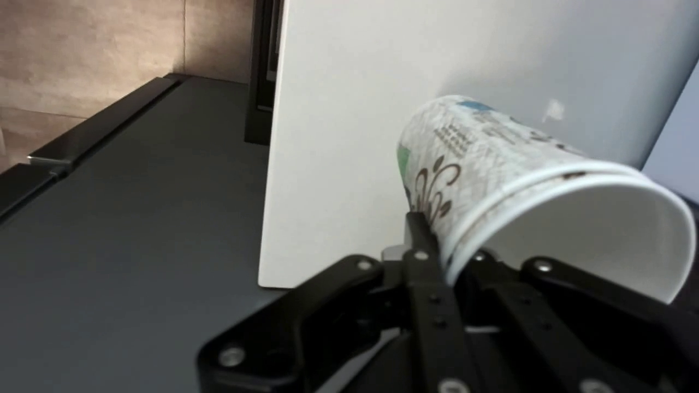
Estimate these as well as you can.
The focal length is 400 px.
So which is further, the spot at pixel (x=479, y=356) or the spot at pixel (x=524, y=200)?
The spot at pixel (x=524, y=200).

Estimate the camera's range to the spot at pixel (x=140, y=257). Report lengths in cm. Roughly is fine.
38cm.

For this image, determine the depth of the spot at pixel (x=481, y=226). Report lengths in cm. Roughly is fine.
12cm.

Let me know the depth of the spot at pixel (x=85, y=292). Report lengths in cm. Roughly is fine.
33cm.

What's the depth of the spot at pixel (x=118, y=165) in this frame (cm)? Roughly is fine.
55cm.

